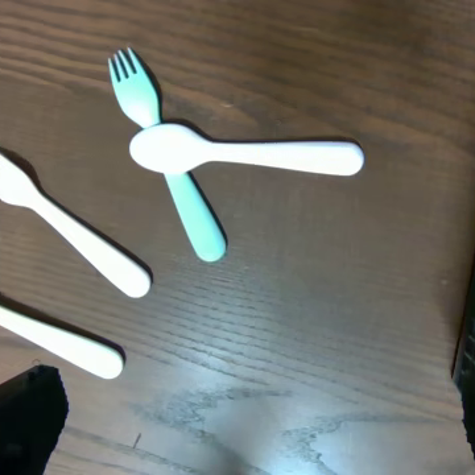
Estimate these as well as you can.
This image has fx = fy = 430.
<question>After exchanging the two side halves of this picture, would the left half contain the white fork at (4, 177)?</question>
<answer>No</answer>
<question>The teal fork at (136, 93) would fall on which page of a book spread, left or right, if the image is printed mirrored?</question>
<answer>Right</answer>
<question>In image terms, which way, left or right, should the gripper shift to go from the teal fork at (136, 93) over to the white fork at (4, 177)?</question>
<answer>Left</answer>
